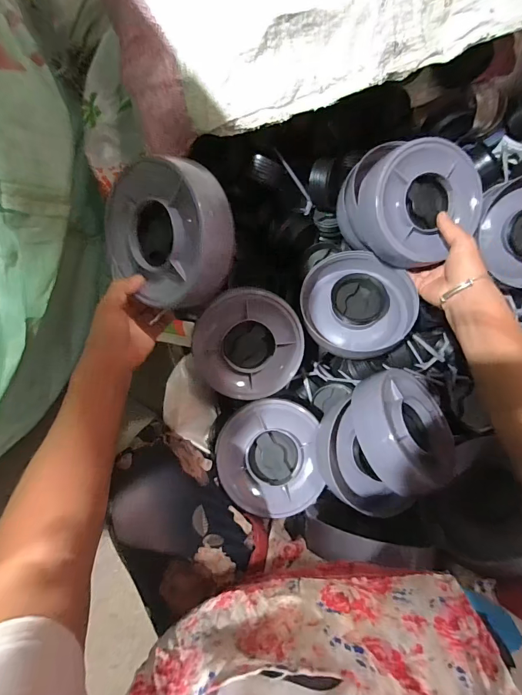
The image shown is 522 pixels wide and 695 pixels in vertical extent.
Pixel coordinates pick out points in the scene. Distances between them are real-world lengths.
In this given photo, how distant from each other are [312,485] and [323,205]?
401 mm

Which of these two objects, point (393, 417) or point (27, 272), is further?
point (393, 417)

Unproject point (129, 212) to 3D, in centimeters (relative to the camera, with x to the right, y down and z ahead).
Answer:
(-14.3, -14.7, 39.3)

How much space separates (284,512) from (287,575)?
177 mm

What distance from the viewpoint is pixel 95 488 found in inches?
13.19

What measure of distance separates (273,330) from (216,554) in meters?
0.276

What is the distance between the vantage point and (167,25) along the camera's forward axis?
1.460 feet

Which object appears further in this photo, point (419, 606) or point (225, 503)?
point (225, 503)

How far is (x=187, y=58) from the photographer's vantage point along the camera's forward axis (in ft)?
1.447

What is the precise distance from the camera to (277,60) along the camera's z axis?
1.397 feet

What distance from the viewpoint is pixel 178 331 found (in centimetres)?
54.6

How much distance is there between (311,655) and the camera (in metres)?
0.186

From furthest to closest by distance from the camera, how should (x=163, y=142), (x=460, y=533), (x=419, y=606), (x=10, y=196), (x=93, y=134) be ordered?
1. (x=93, y=134)
2. (x=163, y=142)
3. (x=460, y=533)
4. (x=10, y=196)
5. (x=419, y=606)

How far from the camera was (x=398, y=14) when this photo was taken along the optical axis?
1.339 ft

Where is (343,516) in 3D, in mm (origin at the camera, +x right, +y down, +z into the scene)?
(117, 239, 512)

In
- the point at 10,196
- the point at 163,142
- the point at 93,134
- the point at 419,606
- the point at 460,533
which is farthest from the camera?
the point at 93,134

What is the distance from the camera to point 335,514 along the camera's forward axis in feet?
1.688

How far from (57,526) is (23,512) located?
0.030 metres

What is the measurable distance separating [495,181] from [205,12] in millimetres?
487

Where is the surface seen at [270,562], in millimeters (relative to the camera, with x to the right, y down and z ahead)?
(10, 244, 410)

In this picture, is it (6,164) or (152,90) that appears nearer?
(6,164)

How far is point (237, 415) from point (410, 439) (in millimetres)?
218

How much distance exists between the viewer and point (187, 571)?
363 mm
